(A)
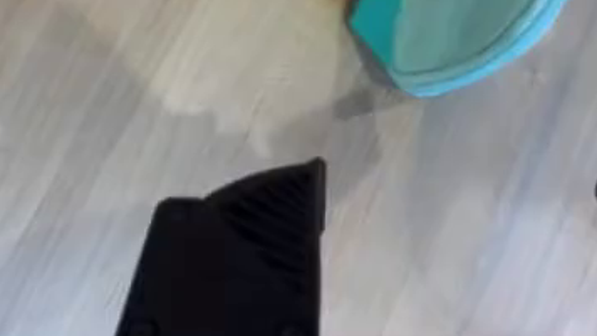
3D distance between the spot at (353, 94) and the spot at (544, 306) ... 224 millimeters
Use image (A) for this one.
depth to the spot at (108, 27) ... 239 millimeters
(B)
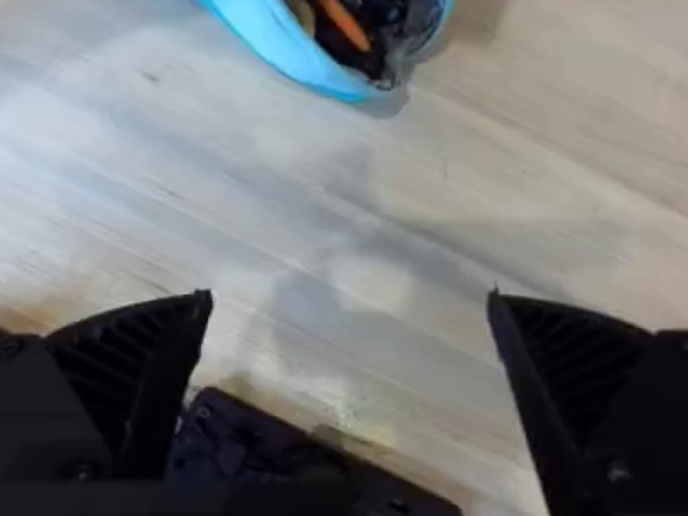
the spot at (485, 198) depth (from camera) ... 410 millimeters
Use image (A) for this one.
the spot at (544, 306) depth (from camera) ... 420 millimeters
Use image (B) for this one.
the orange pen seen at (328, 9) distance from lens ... 366 millimeters
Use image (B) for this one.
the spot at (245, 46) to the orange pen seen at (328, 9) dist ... 67 millimeters
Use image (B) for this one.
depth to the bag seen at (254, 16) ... 340 millimeters
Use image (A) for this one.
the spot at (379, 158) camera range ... 323 millimeters
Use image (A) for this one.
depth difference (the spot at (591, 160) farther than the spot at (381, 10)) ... 152 millimeters
